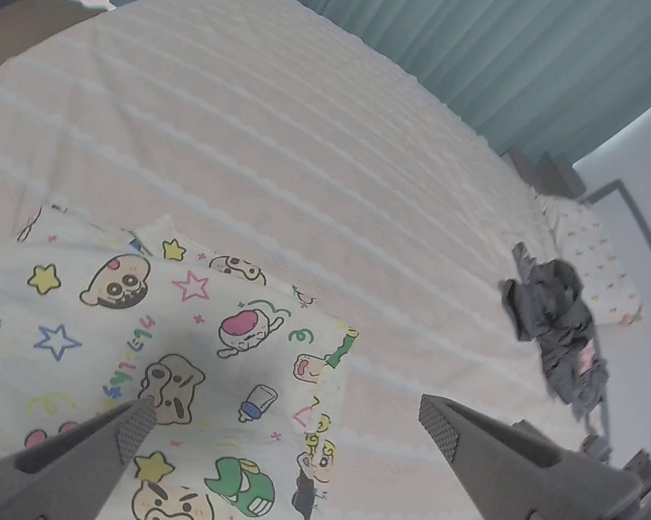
Camera distance of the spot at (184, 433)?
1) 9cm
2) 15cm
2)
Compute the depth of the spot at (296, 349) in camera coordinates.
1) 23cm
2) 11cm
1)
Tell me the distance from the viewpoint to the spot at (451, 181).
1) 45cm
2) 66cm
2)
